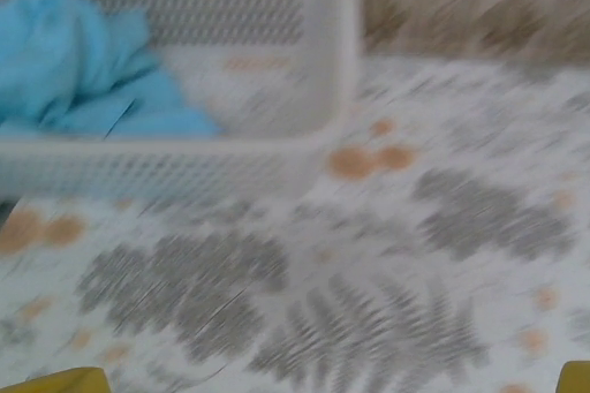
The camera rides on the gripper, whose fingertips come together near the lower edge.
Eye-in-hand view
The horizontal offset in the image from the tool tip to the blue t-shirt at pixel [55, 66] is 205 mm left.
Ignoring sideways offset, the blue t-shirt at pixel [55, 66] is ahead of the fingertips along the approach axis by 281 mm.
